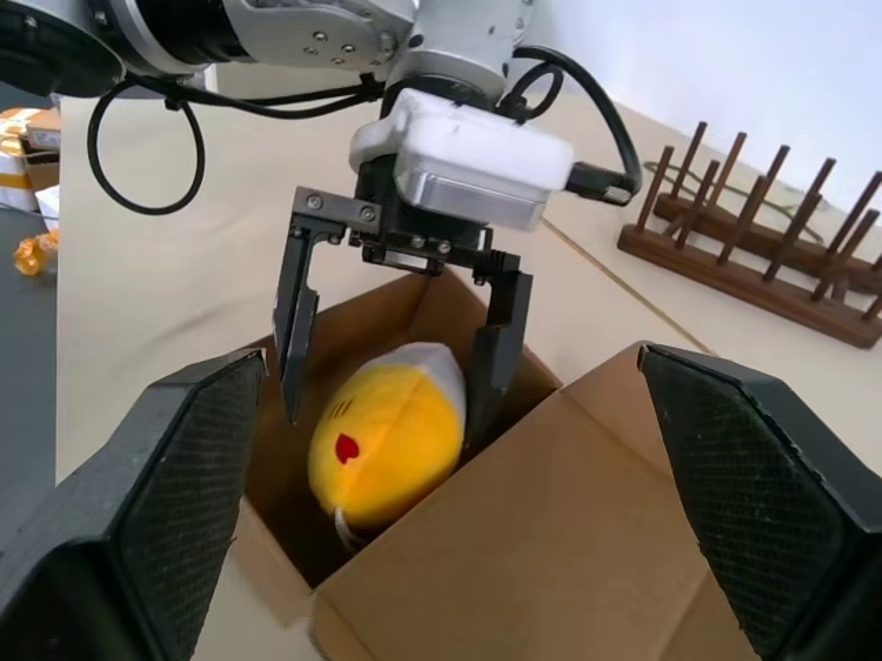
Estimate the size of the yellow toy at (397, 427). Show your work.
Real size ≈ 7.6 cm
Edges: (316, 494), (461, 376)
Size in the image = √((461 - 316)² + (494 - 376)²) = 187 px
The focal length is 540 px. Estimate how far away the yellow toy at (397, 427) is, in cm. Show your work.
Distance = focal length · real size / size in the image = 540 · 7.6 / 187 = 21.9 cm
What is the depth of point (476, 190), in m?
0.145
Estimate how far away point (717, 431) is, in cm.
7.7
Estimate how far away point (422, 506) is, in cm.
20.4
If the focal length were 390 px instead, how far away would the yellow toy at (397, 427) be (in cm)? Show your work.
Distance = focal length · real size / size in the image = 390 · 7.6 / 187 = 15.9 cm
